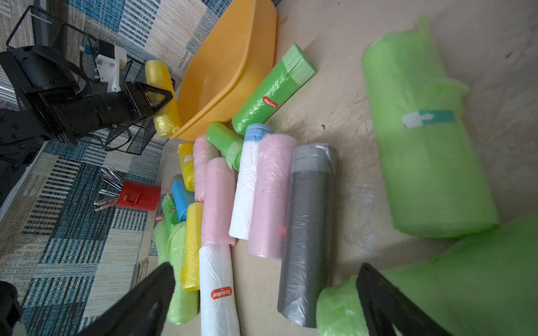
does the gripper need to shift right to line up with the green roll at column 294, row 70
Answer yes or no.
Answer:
Yes
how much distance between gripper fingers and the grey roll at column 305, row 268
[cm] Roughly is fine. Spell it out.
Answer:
Eight centimetres
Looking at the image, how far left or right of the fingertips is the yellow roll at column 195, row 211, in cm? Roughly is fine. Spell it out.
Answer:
Left by thirteen centimetres
